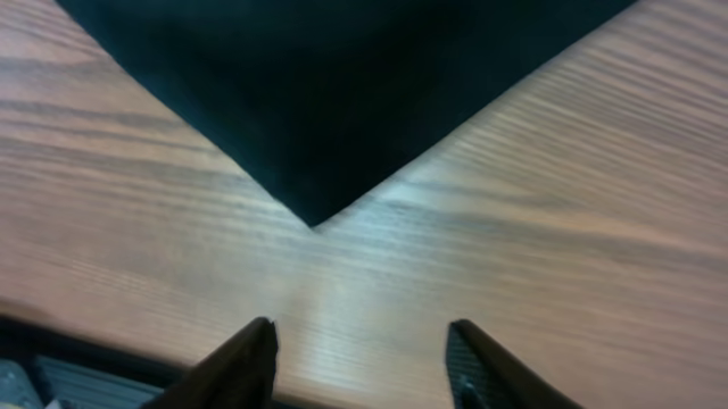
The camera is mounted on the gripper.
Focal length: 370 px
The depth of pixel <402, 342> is eight inches.
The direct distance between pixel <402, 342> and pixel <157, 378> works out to seven inches.
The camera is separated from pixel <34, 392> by ten inches.
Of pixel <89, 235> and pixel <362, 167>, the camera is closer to pixel <362, 167>.
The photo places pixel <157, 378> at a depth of ten inches.
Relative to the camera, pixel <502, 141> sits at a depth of five inches.
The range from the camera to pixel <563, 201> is six inches.
